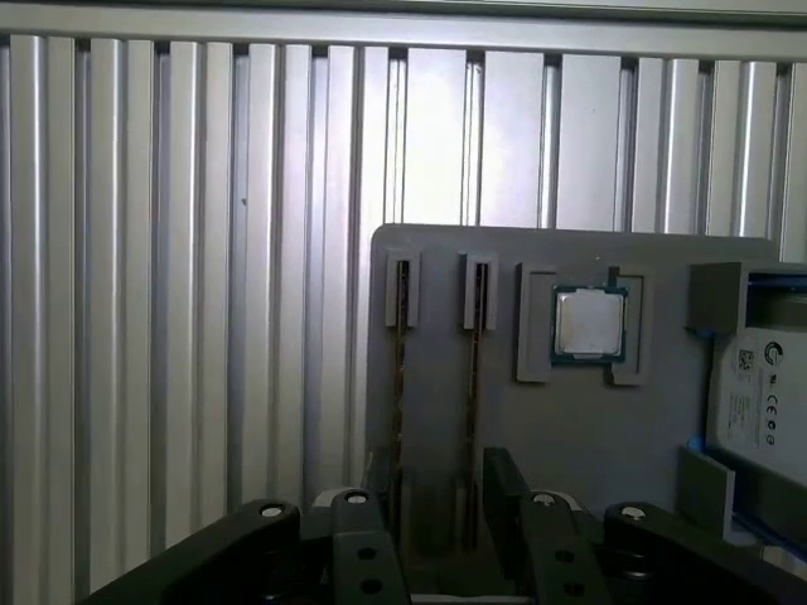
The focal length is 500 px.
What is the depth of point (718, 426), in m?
0.24
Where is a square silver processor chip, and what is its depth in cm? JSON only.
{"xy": [589, 314], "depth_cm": 23.6}
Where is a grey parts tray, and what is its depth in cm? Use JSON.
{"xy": [595, 434], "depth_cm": 25.1}
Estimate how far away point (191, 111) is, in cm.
25.0
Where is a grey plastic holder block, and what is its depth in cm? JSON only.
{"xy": [536, 280], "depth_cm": 23.9}
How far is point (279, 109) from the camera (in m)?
0.25
